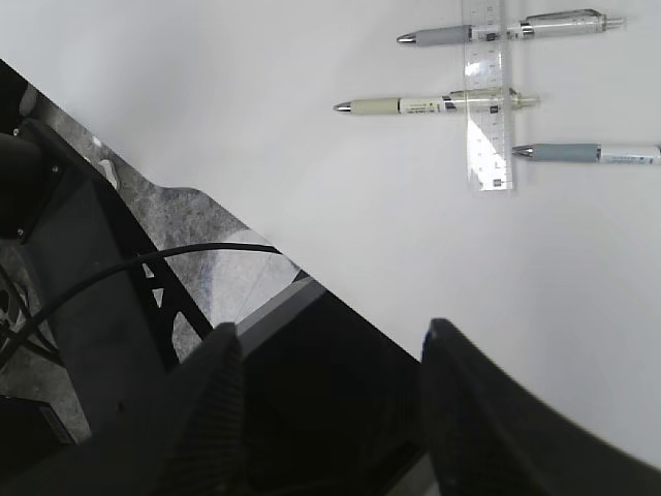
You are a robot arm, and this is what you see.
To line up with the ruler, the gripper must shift right.
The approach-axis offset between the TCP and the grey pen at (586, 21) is 25.2 centimeters.
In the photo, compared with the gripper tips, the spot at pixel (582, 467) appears lower.
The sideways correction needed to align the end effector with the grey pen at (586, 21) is 17.2 centimeters to the right.
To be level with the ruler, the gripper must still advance 26.6 centimeters.
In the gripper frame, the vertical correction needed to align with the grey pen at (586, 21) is 5.9 centimeters up.
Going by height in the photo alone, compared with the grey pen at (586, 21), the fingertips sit lower.
